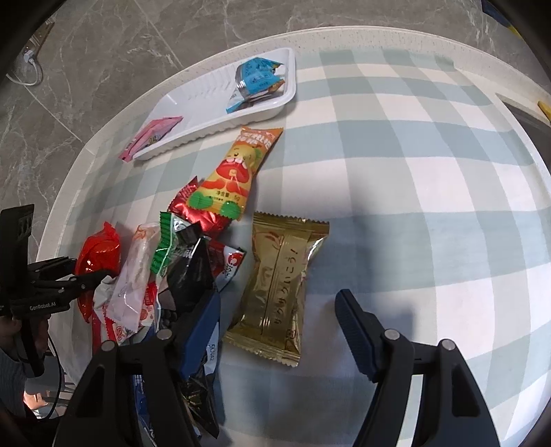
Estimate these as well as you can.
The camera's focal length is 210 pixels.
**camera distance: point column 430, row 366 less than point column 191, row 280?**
Yes.

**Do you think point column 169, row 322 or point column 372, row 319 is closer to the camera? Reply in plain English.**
For point column 169, row 322 versus point column 372, row 319, closer to the camera is point column 372, row 319.

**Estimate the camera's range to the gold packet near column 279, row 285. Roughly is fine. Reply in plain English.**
The distance between the camera and the gold packet near column 279, row 285 comes out to 12 cm.

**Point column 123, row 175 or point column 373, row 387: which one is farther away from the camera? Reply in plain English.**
Of point column 123, row 175 and point column 373, row 387, the more remote from the camera is point column 123, row 175.

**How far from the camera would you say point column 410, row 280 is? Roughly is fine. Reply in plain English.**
The z-distance from the camera to point column 410, row 280 is 11 cm.

